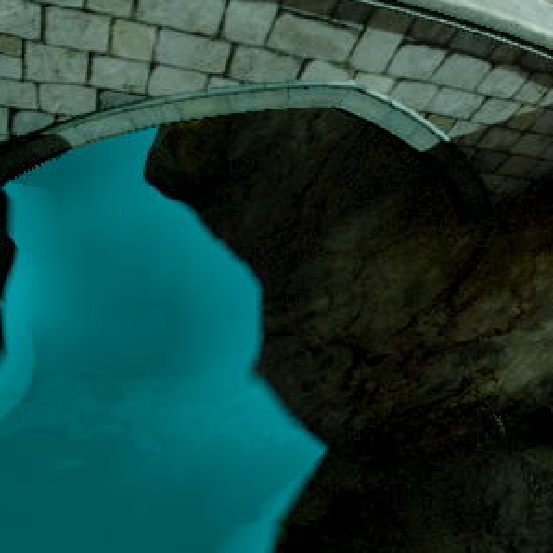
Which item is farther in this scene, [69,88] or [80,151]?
[80,151]

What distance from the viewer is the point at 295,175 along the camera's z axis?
13.6 meters

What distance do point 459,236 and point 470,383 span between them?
281cm

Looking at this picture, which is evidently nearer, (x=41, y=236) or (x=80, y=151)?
(x=41, y=236)

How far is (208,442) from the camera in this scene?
1314 cm

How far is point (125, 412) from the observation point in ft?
44.7

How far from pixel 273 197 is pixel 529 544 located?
8845mm

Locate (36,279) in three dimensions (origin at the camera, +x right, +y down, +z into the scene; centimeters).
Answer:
(-529, 14, 1339)

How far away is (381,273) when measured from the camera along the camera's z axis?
1225 cm

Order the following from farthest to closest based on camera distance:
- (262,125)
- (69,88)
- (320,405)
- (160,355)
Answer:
(160,355) → (262,125) → (320,405) → (69,88)

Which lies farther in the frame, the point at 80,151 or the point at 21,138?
the point at 80,151

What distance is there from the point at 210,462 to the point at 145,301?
15.1 ft

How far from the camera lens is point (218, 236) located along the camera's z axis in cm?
1465

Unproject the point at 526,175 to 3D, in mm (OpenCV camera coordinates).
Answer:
(4320, -1690, 10316)

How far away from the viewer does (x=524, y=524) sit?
9141mm

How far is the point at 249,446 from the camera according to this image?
13.2 m

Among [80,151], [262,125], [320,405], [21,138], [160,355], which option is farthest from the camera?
[80,151]

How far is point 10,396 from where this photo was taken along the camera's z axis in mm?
11953

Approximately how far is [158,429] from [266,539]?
11.9ft

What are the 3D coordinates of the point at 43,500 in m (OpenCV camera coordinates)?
(-4.96, 4.82, 12.44)

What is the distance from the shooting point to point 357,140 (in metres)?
12.7

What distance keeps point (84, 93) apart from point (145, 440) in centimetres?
847

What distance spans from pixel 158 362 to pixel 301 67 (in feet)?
30.5
